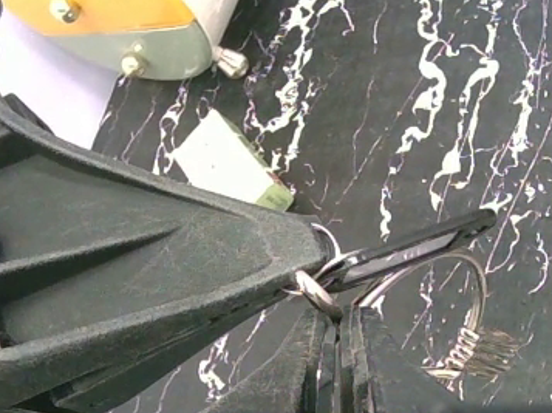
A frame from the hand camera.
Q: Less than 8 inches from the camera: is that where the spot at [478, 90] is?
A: No.
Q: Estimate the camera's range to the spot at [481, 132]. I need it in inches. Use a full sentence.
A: Looking through the camera, the spot at [481, 132] is about 16.3 inches away.
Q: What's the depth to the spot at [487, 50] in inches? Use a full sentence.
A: The camera is separated from the spot at [487, 50] by 17.3 inches.
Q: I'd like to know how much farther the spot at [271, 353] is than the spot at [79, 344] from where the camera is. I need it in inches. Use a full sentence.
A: Relative to the camera, the spot at [271, 353] is deeper than the spot at [79, 344] by 12.2 inches.
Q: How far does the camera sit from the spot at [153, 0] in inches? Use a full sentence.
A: Seen from the camera, the spot at [153, 0] lies at a depth of 19.6 inches.
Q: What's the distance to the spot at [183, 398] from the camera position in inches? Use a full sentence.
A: The range from the camera to the spot at [183, 398] is 18.6 inches.
